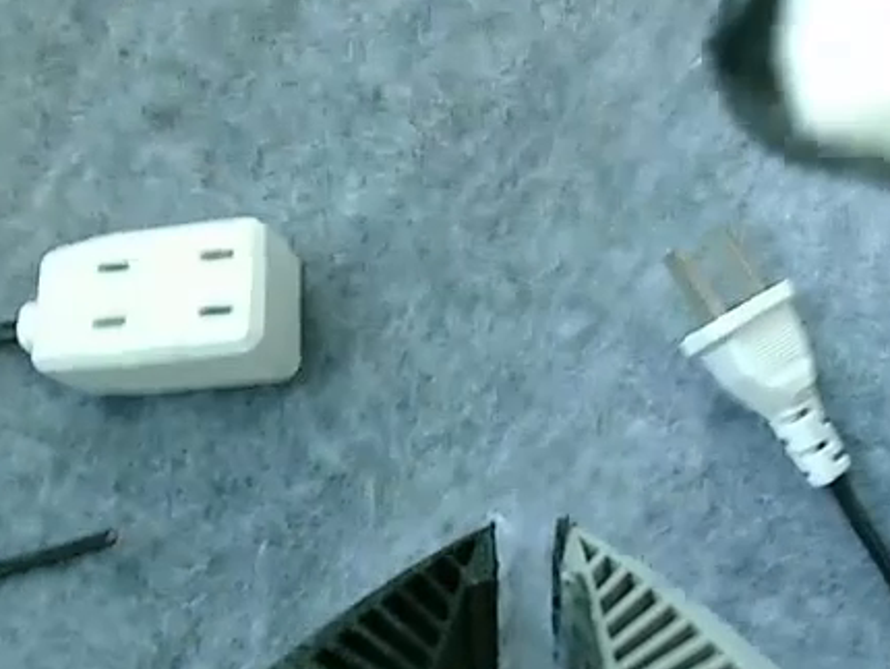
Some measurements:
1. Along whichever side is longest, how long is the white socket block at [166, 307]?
5.6 cm
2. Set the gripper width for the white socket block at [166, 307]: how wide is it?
3.1 cm
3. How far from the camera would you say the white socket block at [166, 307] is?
17.9 cm
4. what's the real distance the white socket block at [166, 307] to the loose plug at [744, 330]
11.0 cm
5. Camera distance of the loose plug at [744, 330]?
17.4 cm
